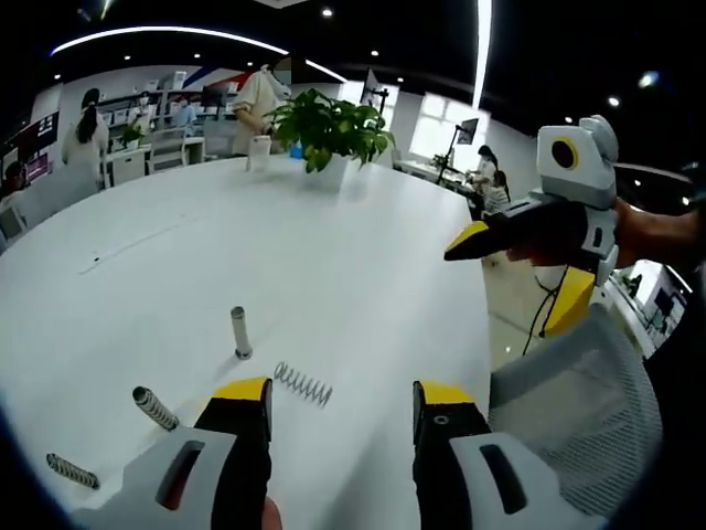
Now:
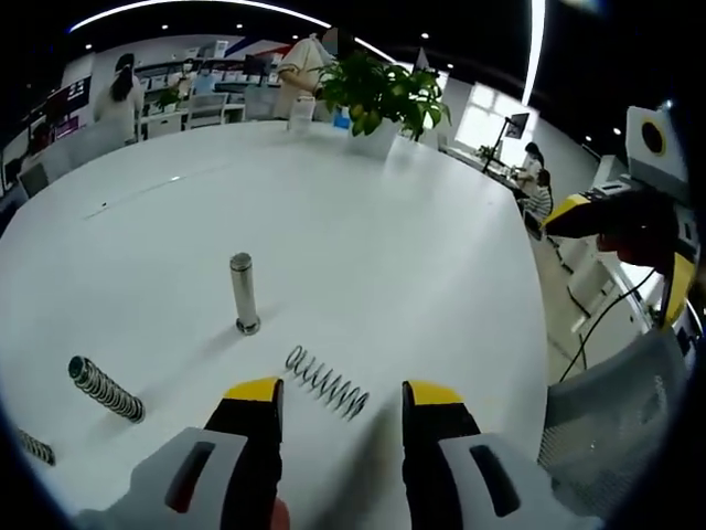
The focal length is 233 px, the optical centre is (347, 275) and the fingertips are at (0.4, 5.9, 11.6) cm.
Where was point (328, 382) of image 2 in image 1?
[303, 384]
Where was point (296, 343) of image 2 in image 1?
[279, 360]
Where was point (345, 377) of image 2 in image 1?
[315, 380]
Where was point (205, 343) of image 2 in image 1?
[215, 369]
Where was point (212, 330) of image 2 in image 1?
[218, 359]
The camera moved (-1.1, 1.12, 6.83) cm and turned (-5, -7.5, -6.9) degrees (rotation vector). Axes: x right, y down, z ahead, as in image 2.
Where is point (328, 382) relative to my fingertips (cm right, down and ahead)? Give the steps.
In image 1: (303, 384)
Lens distortion: too large to triangulate
Depth by eye ≈ 13.0 cm
Right of the camera ≈ -1.1 cm
Down from the camera ≈ 6.5 cm
Offset = (right, down, depth) - fingertips = (-1.1, 6.5, 13.0) - (0.4, 5.9, 11.6) = (-1.5, 0.6, 1.4) cm
Would the fingertips close on that exact spot? maybe
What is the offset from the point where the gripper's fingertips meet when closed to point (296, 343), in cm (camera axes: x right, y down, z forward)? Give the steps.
In image 1: (279, 360)
Lens distortion: too large to triangulate
Depth by eye ≈ 14.5 cm
Right of the camera ≈ -3.3 cm
Down from the camera ≈ 4.5 cm
Offset = (right, down, depth) - fingertips = (-3.3, 4.5, 14.5) - (0.4, 5.9, 11.6) = (-3.7, -1.4, 2.9) cm
Would the fingertips close on that exact spot? no
